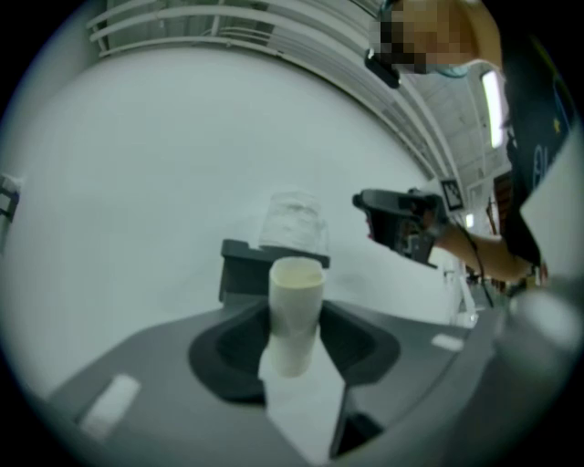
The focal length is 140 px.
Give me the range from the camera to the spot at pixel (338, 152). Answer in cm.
47.6

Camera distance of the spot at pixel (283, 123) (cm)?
40.1

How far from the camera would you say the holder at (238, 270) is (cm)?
24.1

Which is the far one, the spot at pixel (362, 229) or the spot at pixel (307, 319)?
spot at pixel (362, 229)

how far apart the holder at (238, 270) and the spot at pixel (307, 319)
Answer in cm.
19.4

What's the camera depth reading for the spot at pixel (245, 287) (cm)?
23.8

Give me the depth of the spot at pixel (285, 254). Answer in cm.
18.9

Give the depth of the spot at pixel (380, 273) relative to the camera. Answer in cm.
40.4

